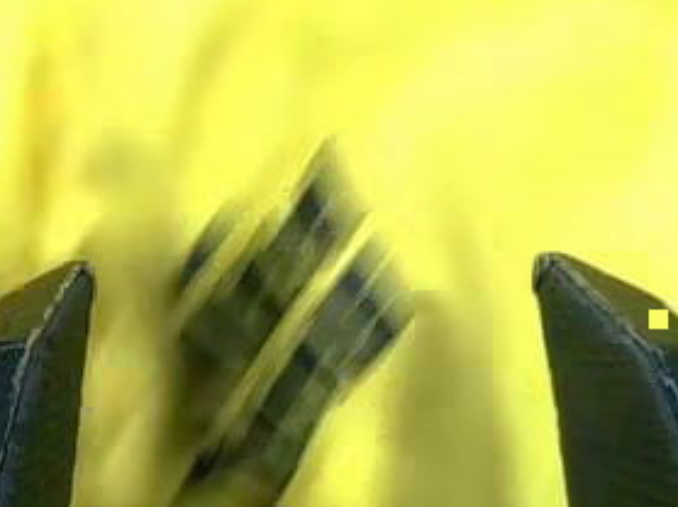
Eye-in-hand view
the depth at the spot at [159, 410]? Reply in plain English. The spot at [159, 410] sits about 13.3 cm away.
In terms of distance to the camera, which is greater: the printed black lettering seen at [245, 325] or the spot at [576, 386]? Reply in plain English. That would be the printed black lettering seen at [245, 325].
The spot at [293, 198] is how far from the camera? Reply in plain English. Close to 14.2 cm.
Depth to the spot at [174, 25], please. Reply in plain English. It's roughly 14.3 cm from the lens.
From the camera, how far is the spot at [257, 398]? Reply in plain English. I'd say 13.6 cm.
